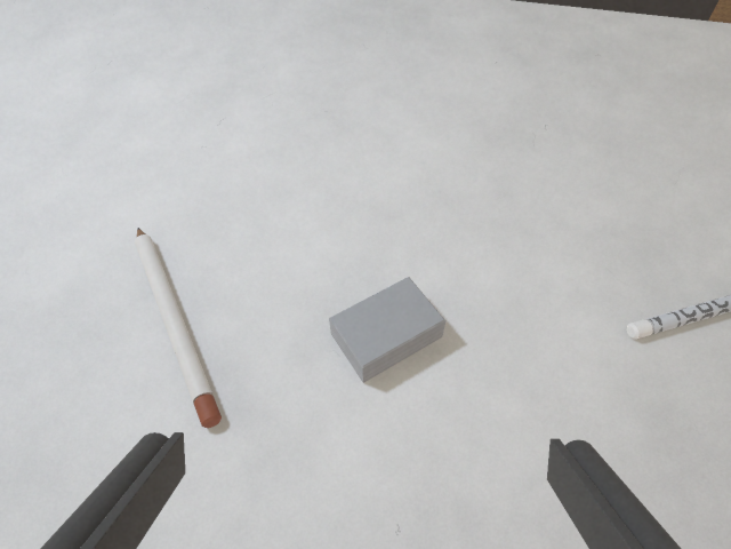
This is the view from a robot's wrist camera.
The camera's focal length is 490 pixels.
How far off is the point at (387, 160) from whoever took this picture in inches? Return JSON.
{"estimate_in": 11.5}

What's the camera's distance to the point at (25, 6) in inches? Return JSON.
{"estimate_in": 16.4}

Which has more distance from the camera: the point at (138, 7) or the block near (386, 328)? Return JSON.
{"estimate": "point at (138, 7)"}

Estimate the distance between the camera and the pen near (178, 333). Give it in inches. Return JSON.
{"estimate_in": 8.4}

